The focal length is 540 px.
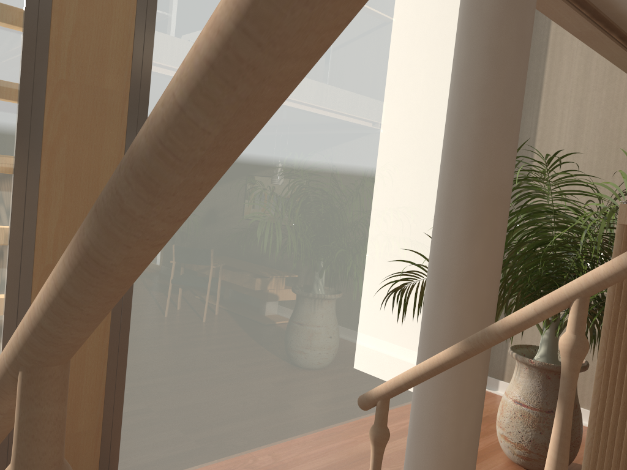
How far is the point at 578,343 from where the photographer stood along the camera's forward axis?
0.98 m

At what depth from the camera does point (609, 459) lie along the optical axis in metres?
1.29

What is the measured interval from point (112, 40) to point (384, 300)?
2.37 meters

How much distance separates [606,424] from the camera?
1.31 metres

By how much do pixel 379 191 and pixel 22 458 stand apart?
3581 mm

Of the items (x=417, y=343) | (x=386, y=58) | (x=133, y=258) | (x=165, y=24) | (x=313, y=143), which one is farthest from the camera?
(x=417, y=343)

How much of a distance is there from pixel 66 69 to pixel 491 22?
5.83 feet

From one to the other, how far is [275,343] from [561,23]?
2.28m

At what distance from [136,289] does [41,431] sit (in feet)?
7.99

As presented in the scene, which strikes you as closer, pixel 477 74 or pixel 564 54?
pixel 477 74

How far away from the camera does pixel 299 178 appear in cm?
332

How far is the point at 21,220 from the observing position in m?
2.28

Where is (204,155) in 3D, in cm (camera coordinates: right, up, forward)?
(-4, 3, 22)

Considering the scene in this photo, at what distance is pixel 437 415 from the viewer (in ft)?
4.89

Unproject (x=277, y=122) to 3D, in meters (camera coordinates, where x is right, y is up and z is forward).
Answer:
(-0.21, 0.66, 3.15)

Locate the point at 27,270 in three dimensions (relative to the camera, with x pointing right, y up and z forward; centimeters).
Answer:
(-122, -15, 231)

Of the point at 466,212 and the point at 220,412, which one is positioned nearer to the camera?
the point at 466,212

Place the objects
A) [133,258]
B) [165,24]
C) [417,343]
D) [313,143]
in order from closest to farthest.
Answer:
[133,258], [165,24], [313,143], [417,343]

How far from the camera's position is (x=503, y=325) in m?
1.09

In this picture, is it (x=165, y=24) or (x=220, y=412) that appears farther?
(x=220, y=412)

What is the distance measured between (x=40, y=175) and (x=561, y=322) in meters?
2.93

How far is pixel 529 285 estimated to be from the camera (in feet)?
11.3

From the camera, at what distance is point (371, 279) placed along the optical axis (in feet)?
12.8
